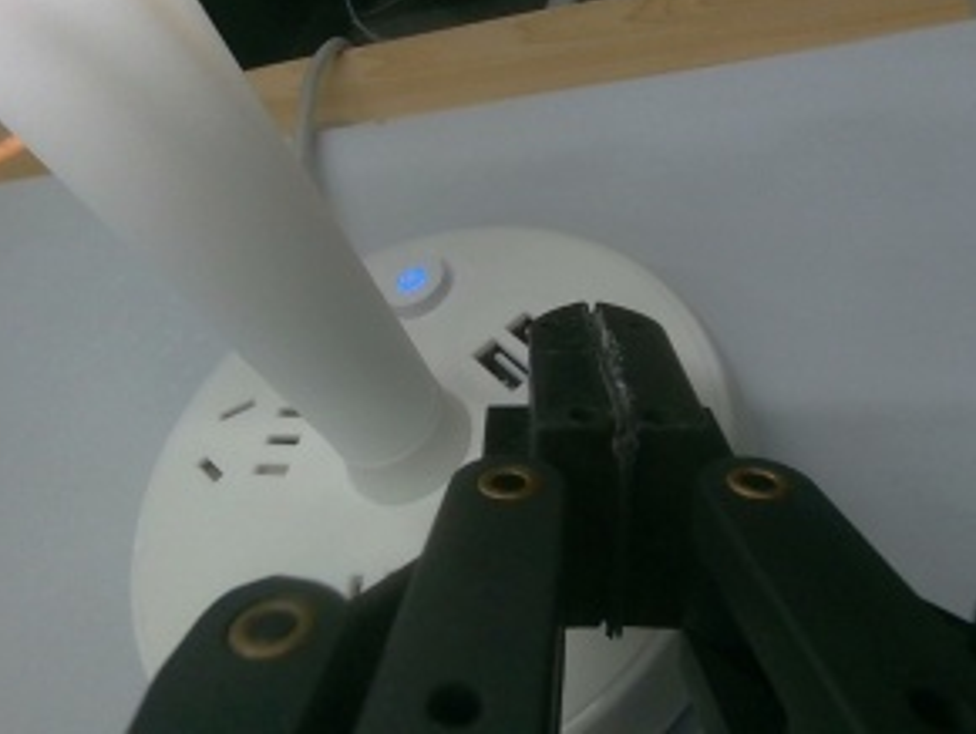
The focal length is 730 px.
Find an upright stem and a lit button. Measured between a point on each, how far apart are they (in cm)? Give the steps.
Upright stem: at (210, 180), depth ≈ 7.8 cm
Lit button: at (412, 281), depth ≈ 16.0 cm
Offset in the image plane ≈ 1.1 cm
Depth offset = 16.0 - 7.8 = 8.2 cm
Straight-line distance = sqrt(offset in the image plane^2 + depth offset^2) = sqrt(1.1^2 + 8.2^2) = 8.3 cm
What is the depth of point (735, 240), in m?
0.18
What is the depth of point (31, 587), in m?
0.18
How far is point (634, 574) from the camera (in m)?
0.08
